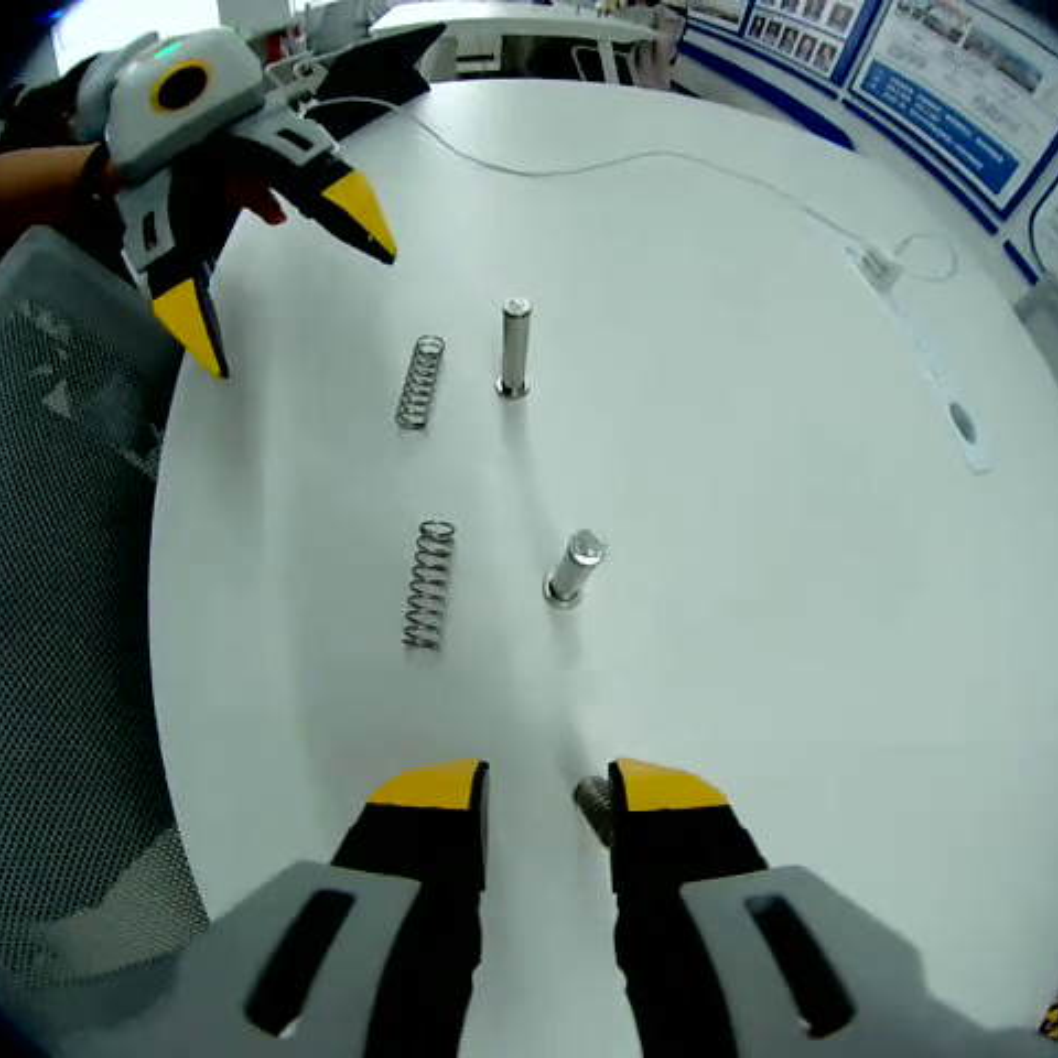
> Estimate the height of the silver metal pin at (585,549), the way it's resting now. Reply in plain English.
It's 59 millimeters tall.
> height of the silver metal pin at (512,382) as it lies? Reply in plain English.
Its top is 58 millimeters up.
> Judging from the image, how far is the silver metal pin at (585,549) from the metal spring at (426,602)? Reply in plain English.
Approximately 82 millimeters.
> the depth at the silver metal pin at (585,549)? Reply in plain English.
Close to 141 millimeters.
